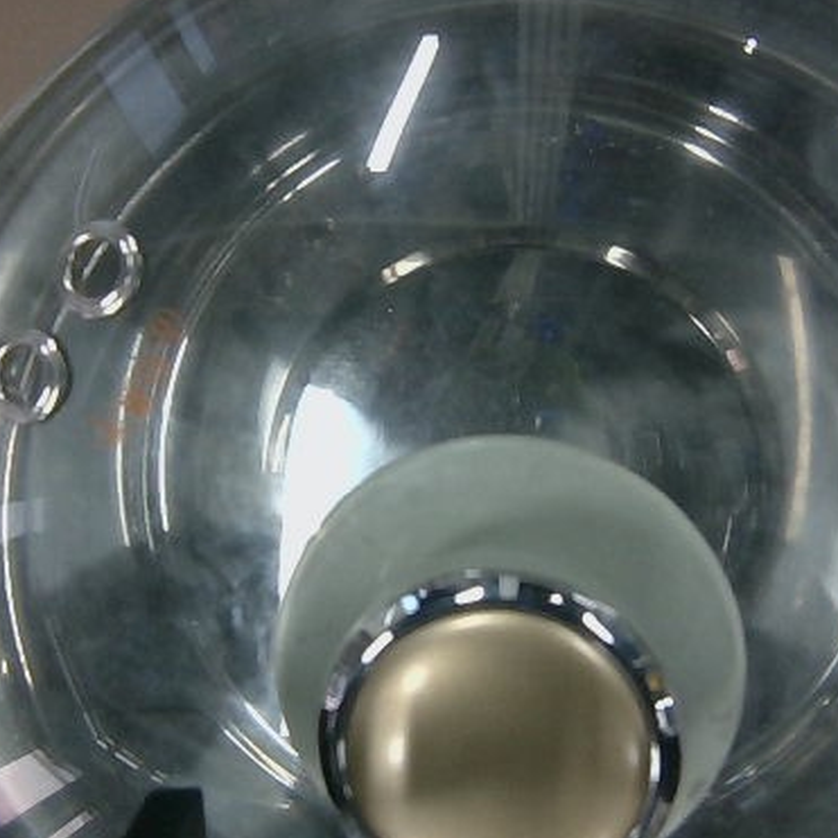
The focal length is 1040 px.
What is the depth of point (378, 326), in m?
0.27
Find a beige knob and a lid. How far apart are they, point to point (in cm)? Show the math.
Beige knob: pixel (502, 735), depth: about 12.2 cm
Lid: pixel (638, 172), depth: about 23.9 cm
Difference in the image plane: about 10.0 cm
Depth difference = 23.9 - 12.2 = 11.7 cm
Distance = sqrt(difference in the image plane^2 + depth difference^2) = sqrt(10.0^2 + 11.7^2) = 15.4 cm
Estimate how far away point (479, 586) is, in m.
0.12
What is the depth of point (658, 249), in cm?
25.6
